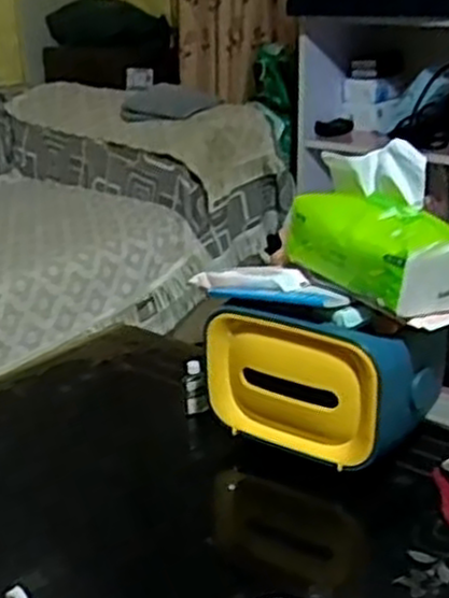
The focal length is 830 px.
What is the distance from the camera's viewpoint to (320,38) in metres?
2.312

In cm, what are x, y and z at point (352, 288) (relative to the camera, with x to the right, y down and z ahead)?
(10.8, -0.8, 70.1)

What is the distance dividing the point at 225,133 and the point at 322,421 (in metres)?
1.341

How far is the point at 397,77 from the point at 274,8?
1.496ft

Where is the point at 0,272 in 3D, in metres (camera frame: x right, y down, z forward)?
(-0.415, -0.048, 1.536)

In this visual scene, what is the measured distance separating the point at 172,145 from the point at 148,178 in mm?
102

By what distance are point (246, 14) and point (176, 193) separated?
856 mm

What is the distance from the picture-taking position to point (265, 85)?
8.075ft

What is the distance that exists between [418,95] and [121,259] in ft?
3.373

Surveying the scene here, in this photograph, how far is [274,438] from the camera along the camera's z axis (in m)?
0.762

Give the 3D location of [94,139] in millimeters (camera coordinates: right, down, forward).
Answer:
(-322, -391, 2086)

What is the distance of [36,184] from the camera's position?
7.502ft

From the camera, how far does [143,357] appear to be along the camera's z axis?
1022mm

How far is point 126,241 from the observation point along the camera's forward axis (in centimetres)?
176.5

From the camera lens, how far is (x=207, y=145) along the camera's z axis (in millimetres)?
1915

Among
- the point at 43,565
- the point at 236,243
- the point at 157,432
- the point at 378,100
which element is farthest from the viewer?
the point at 378,100

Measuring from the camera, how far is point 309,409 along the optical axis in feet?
2.396

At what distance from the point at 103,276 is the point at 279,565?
3.191ft

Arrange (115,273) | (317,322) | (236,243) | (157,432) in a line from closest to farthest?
(317,322), (157,432), (115,273), (236,243)

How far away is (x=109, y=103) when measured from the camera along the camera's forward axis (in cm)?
220.2

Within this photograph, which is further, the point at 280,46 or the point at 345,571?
the point at 280,46

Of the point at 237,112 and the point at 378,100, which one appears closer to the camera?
the point at 237,112

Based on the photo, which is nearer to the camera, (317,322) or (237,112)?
(317,322)
